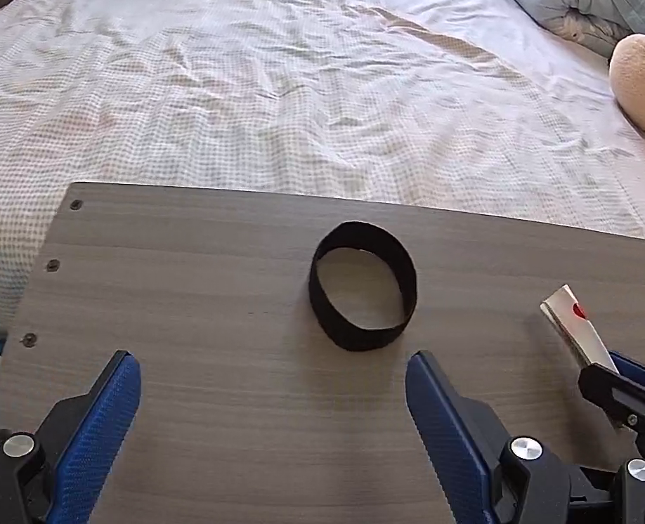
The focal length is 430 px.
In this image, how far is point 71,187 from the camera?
22.2 cm

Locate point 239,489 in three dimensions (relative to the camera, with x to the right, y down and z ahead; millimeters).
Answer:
(-30, 88, 148)

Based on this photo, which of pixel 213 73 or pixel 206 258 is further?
pixel 213 73

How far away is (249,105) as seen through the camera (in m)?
0.453

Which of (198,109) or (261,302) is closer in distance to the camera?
(261,302)

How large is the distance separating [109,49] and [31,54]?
0.137 m

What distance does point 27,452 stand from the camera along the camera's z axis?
2.48 inches

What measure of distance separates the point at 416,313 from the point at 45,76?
544mm

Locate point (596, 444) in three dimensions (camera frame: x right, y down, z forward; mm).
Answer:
(146, 94, 179)

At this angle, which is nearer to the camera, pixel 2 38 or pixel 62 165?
pixel 62 165

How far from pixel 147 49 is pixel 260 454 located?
550 mm

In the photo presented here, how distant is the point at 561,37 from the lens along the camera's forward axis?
90.0 cm

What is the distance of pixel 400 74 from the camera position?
555 millimetres

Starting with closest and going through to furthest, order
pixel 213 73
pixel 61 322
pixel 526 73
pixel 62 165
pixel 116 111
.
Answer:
pixel 61 322
pixel 62 165
pixel 116 111
pixel 213 73
pixel 526 73

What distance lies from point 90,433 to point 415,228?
0.664ft

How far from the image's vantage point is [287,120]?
0.440 metres

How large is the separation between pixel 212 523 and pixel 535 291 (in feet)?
0.671

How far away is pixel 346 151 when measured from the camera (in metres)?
0.431

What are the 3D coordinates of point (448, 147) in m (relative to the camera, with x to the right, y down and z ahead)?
(0.143, -0.126, 0.459)

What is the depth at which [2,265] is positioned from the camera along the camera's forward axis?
31.7 centimetres

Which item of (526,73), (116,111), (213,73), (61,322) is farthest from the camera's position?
(526,73)

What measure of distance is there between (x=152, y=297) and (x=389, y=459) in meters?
0.128

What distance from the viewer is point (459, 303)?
217mm
